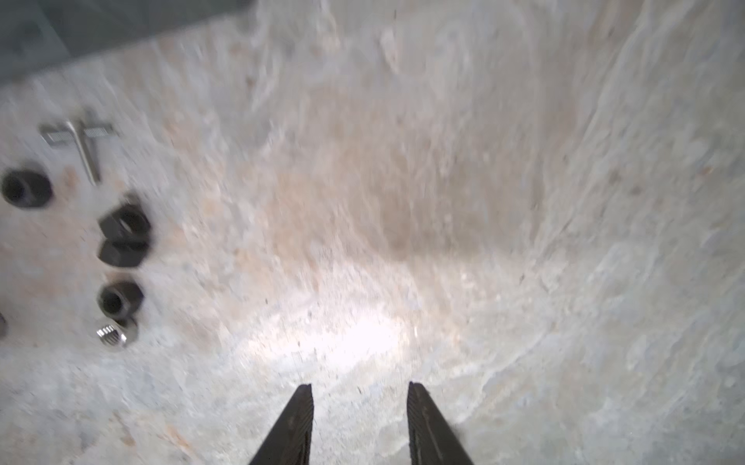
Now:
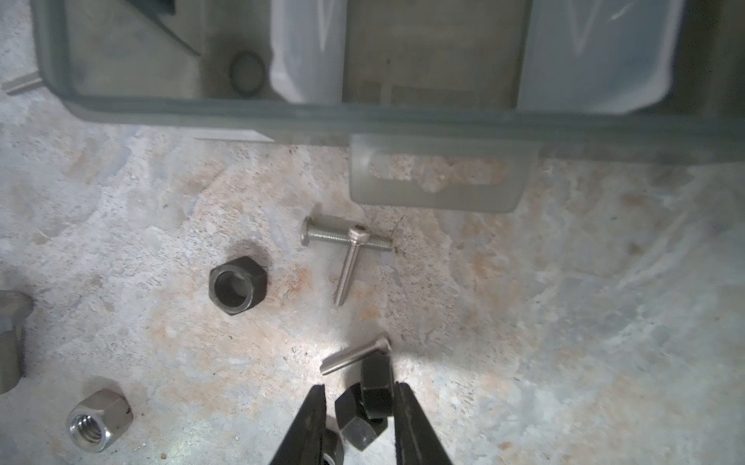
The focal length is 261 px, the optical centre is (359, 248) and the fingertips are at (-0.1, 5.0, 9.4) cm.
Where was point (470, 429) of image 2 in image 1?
[210, 248]
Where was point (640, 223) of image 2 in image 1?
[246, 63]
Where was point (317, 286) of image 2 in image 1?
[81, 177]
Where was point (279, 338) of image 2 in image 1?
[74, 224]
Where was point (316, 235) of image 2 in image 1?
[57, 136]
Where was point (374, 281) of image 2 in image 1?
[113, 160]
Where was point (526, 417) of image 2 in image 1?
[239, 225]
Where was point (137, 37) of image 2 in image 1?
out of view
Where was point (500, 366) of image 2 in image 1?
[209, 193]
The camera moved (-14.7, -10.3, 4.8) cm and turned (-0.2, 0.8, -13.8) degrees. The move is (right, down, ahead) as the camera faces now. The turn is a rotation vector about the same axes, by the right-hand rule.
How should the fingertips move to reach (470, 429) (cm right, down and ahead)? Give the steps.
Match in image 1: (210, 248)
Lens distortion: small
Without the rotation = (210, 248) rotated by (0.2, -0.8, 13.8) degrees = (210, 211)
Parallax in x = 210 - 470 = -260 px
Pixels from centre = 210 - 359 = -149 px
Depth = (focal length × move right - pixels from centre × move ahead) / parallax = (261 × (-14.7) - (-149) × 4.8) / (-260) = (-3836.7 - (-715.2)) / (-260) = -3121.5 / (-260) = 12.0 cm
Right of the camera ≈ 5.1 cm
Down from the camera ≈ 7.8 cm
From the fingertips = (right, down, depth) - fingertips = (5.1, 7.8, 12.0) - (-0.1, 5.0, 9.4) = (5.2, 2.8, 2.6) cm
Between the fingers? no
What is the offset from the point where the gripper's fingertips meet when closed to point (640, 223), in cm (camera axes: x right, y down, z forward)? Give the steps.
Match in image 1: (246, 63)
Lens distortion: small
Without the rotation = (246, 63) rotated by (0.2, -0.8, 13.8) degrees = (289, 38)
Parallax in x = 289 - 640 = -351 px
Pixels from centre = 289 - 359 = -70 px
Depth = (focal length × move right - pixels from centre × move ahead) / parallax = (261 × (-14.7) - (-70) × 4.8) / (-351) = (-3836.7 - (-336)) / (-351) = -3500.7 / (-351) = 10.0 cm
Right of the camera = (x - centre x) × depth / focal length = (640 - 359) × 10.0 / 261 = 10.8 cm
Down from the camera = (y - centre y) × depth / focal length = (223 - 248) × 10.0 / 261 = -1.0 cm
From the fingertips = (right, down, depth) - fingertips = (10.8, -1.0, 10.0) - (-0.1, 5.0, 9.4) = (10.9, -6.0, 0.6) cm
Between the fingers? no
